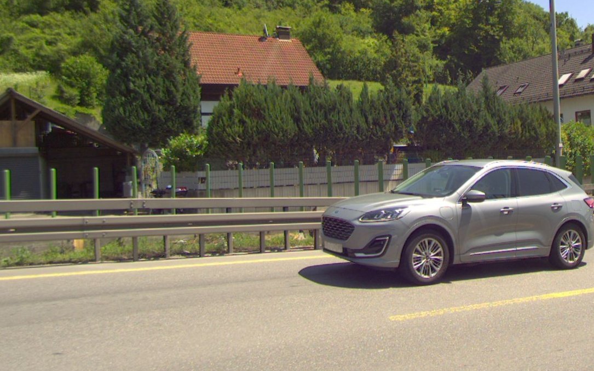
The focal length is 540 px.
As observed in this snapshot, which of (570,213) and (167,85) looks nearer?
(570,213)

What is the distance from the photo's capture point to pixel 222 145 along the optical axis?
19.1m

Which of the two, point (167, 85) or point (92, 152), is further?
point (92, 152)

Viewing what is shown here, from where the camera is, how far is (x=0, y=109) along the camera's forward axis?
2477 cm

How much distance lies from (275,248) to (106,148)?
72.0 feet

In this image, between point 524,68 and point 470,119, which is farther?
point 524,68

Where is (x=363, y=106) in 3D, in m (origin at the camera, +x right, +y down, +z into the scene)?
(2.60, -2.93, 20.63)

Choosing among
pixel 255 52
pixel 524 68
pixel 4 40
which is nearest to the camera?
pixel 255 52

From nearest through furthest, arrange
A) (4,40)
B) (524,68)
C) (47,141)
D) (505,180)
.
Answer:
(505,180), (47,141), (524,68), (4,40)

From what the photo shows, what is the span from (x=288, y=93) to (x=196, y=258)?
12.0m

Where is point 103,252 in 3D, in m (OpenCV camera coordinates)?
(-2.96, 0.99, 9.13)

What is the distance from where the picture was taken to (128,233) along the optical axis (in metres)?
8.70

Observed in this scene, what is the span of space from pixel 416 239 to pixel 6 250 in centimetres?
681

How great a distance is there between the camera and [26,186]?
2303 cm

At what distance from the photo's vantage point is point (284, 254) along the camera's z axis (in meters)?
8.89

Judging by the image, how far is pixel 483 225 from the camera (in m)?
7.19

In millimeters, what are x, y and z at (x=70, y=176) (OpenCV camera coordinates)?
(-10834, -472, 28583)

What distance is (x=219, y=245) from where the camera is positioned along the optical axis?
977 cm

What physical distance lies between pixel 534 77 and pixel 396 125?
78.7 feet

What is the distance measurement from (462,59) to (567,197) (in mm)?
59524

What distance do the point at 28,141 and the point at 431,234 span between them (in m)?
20.3

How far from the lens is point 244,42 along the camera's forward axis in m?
35.1

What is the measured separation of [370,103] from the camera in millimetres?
20747
